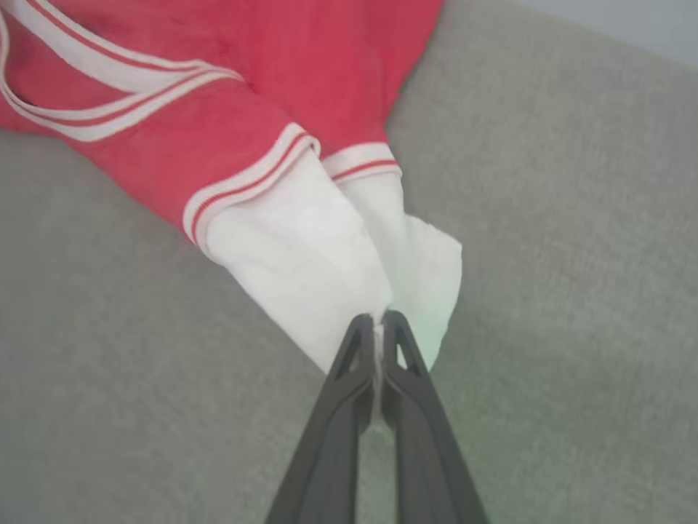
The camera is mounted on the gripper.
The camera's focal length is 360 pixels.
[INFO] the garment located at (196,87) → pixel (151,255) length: 9 cm
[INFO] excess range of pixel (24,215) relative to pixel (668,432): 7 cm
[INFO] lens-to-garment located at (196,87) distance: 18 cm
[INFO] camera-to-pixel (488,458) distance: 15 cm
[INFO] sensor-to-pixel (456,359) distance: 17 cm
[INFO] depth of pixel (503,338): 17 cm
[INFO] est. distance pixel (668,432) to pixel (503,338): 8 cm
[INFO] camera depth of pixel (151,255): 20 cm
